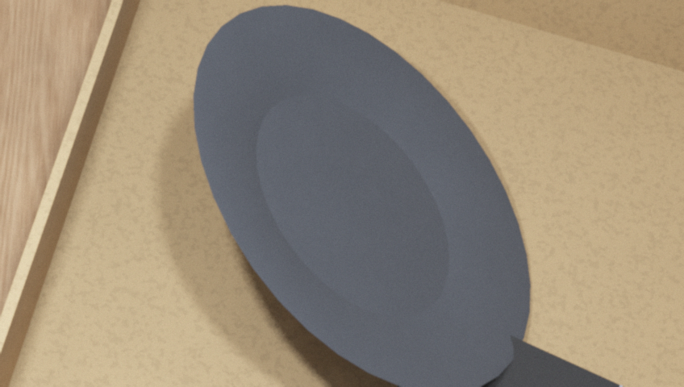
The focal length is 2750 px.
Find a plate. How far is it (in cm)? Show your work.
Position in the image: (361, 198)
Edges: (223, 24), (499, 372)
Apparent size = √((499 − 223)² + (372 − 24)²) = 444 px
Physical size ≈ 23.1 cm
Depth = focal length × physical size / apparent size = 2750 × 23.1 / 444 = 143.1 cm
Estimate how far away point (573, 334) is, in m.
1.48
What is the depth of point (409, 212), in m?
1.47
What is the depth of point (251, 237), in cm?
135.2
